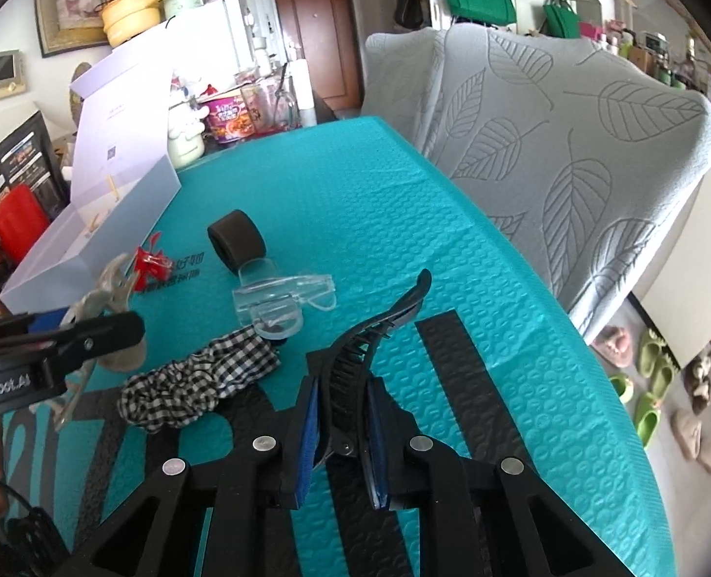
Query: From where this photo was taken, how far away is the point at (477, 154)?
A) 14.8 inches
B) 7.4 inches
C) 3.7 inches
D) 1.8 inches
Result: A
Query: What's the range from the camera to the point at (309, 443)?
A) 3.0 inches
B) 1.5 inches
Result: A
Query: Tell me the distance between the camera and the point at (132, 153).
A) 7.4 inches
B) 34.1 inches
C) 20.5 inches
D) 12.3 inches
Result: D
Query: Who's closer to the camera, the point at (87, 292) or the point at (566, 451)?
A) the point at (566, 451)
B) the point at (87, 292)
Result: A
